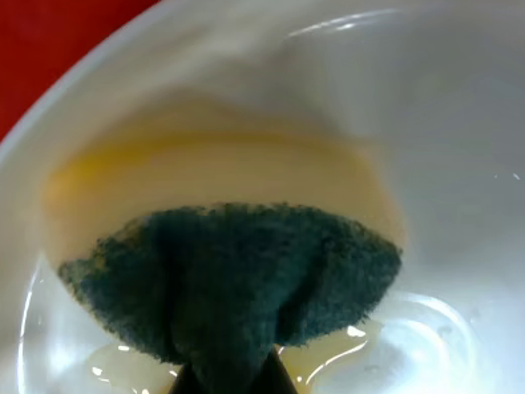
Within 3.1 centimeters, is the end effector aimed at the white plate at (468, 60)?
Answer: No
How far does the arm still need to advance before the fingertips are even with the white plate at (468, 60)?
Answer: 0.006 meters
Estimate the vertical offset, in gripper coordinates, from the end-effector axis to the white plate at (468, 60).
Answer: Up 0.061 meters
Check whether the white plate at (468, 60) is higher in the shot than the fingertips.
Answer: Yes
